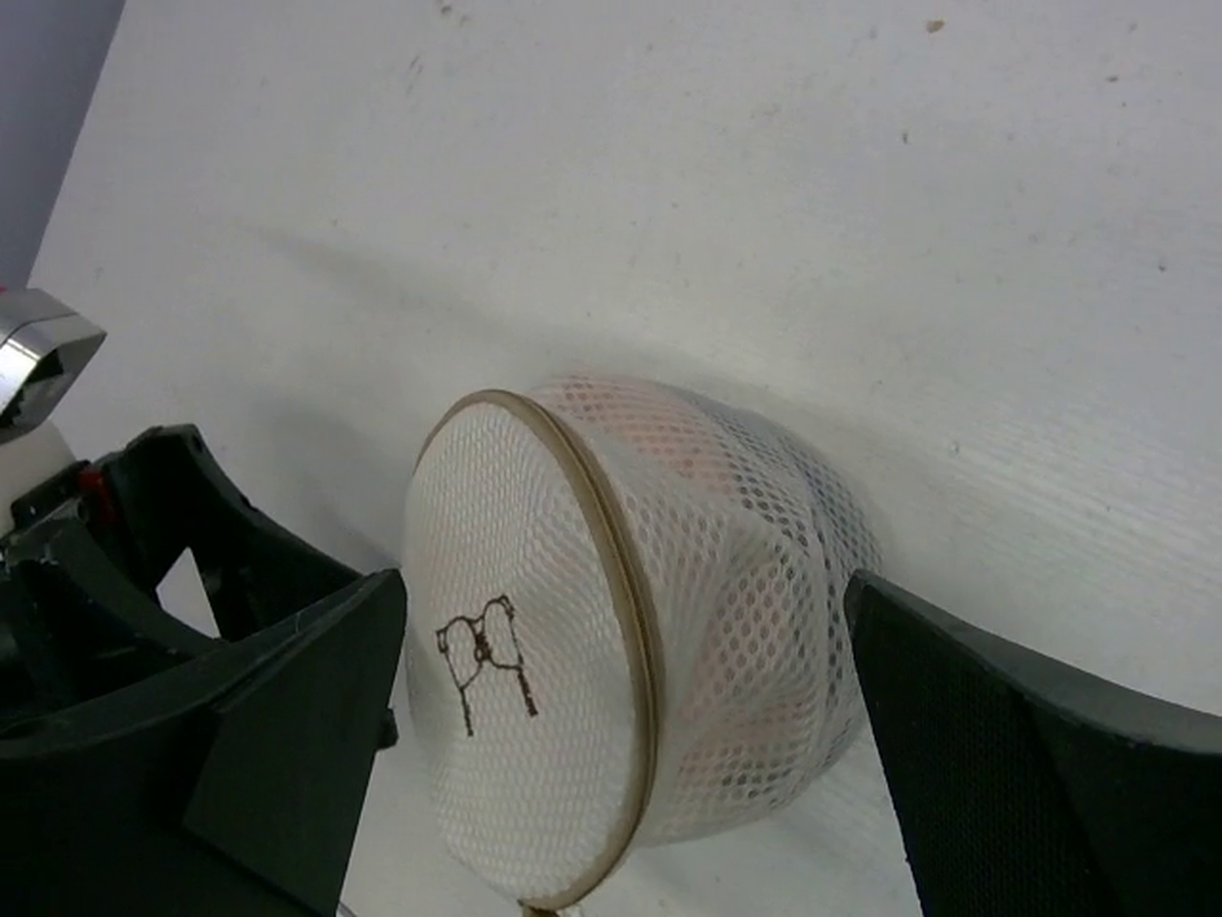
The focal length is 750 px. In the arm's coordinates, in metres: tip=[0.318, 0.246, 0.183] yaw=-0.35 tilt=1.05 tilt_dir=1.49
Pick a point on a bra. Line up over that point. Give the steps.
Bra: pixel (659, 442)
Spot straight below the gripper: (721, 559)
Error right in the image: about -0.023 m
Error up in the image: about 0.035 m
Image right, in the arm's axes = (cos(yaw), sin(yaw)) = (cos(-0.35), sin(-0.35)) = (0.939, -0.343)
Image up, in the arm's axes = (-sin(yaw), cos(yaw)) = (0.343, 0.939)
Move = error right * image right + error up * image up = -0.023 * (0.939, -0.343) + 0.035 * (0.343, 0.939) = (-0.010, 0.041) m
Goal = tip + move = (0.318, 0.246) + (-0.010, 0.041) = (0.308, 0.287) m
Distance to move = sqrt((-0.010)^2 + 0.041^2) = 0.042 m
Lined up to begin with (within 0.02 m)? 0.042 >= 0.02, so no
